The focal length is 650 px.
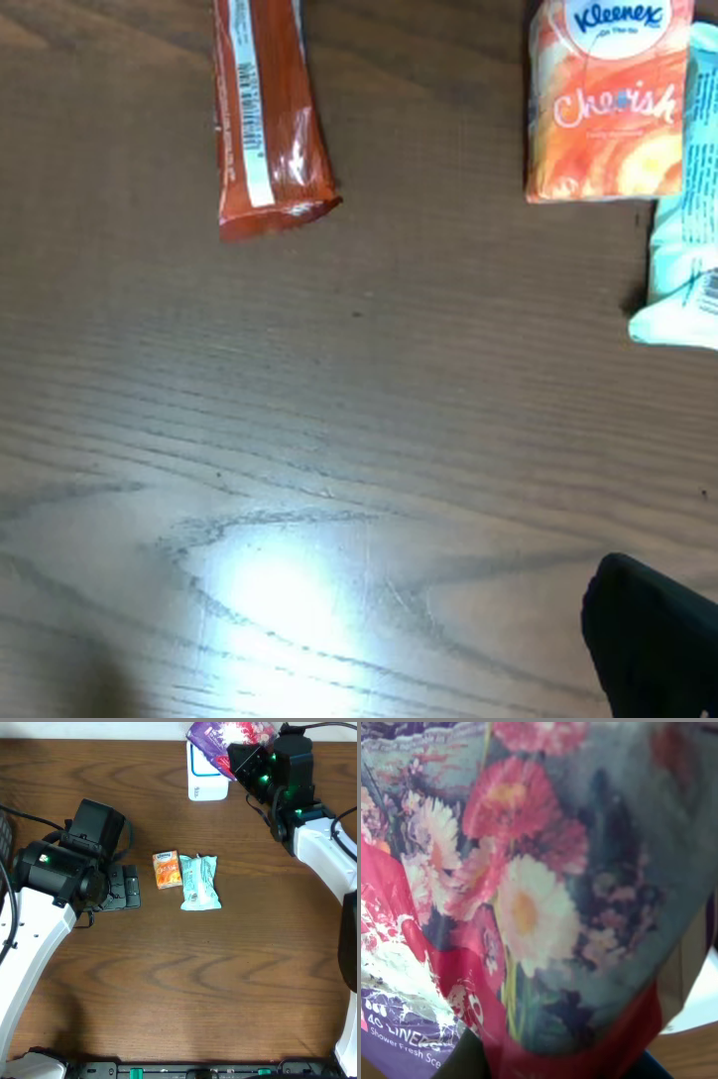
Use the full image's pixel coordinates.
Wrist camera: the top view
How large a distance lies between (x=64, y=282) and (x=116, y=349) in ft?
0.122

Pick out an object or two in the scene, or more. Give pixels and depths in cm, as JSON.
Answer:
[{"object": "red-brown bar", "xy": [266, 110], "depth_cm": 24.7}]

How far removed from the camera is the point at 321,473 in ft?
0.969

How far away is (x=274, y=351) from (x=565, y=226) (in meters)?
0.136

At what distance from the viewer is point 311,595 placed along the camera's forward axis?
0.304 m

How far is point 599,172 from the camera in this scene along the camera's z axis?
258mm

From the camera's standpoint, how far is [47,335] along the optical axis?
0.272 metres

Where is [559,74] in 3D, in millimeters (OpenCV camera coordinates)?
(73, -105, 250)

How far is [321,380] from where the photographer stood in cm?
28.9

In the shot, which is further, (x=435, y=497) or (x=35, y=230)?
(x=435, y=497)

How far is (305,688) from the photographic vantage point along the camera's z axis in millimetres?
311

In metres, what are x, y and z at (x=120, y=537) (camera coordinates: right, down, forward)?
(-0.111, 0.083, 0.290)

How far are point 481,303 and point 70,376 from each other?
0.605ft

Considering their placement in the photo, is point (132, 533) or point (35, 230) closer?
point (35, 230)

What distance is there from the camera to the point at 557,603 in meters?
0.317

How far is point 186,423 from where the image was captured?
28.5 cm

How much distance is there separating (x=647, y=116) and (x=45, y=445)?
11.01 inches
